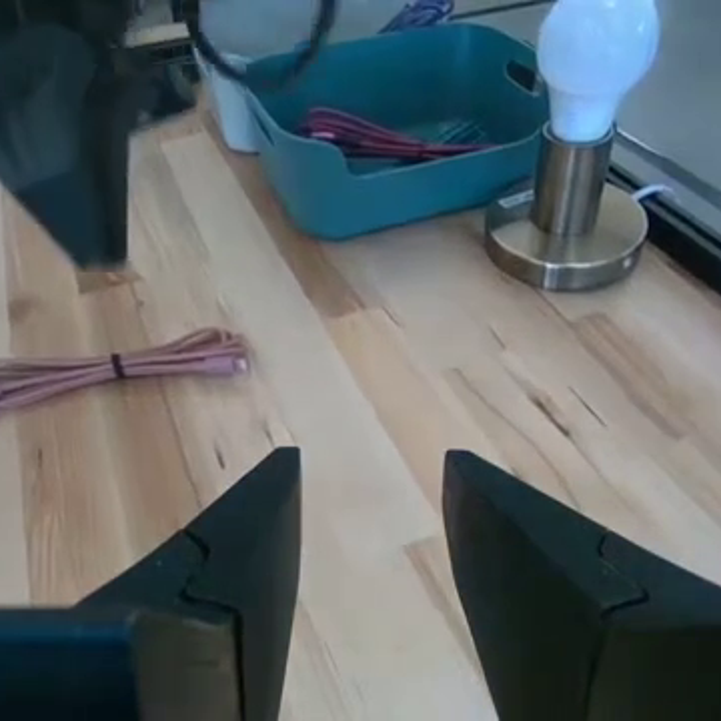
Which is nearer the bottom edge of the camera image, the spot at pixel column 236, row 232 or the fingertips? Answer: The fingertips
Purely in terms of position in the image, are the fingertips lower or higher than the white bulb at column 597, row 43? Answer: Lower
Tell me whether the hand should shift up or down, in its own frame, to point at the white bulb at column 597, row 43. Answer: Up
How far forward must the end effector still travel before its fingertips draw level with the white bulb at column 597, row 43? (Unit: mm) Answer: 255 mm
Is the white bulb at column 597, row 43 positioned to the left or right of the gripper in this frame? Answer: Right
